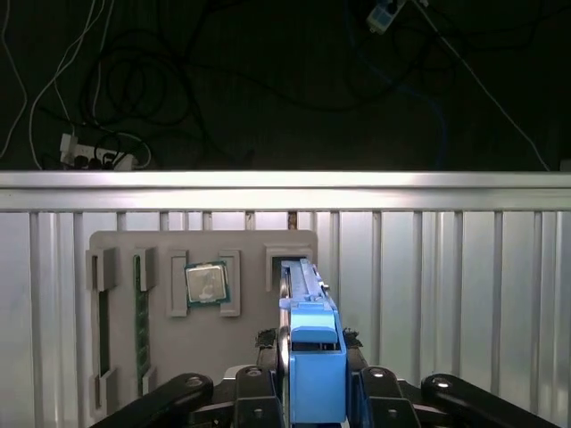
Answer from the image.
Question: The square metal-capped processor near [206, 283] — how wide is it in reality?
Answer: 1.4 inches

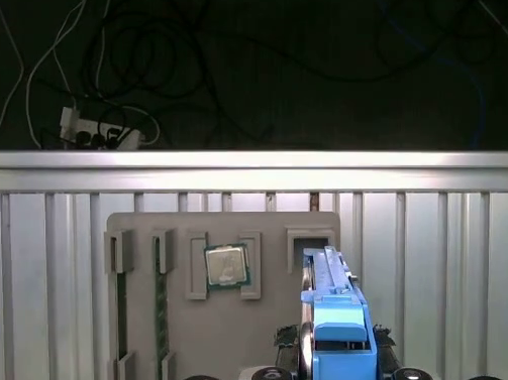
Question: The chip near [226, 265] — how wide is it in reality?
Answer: 1.4 inches

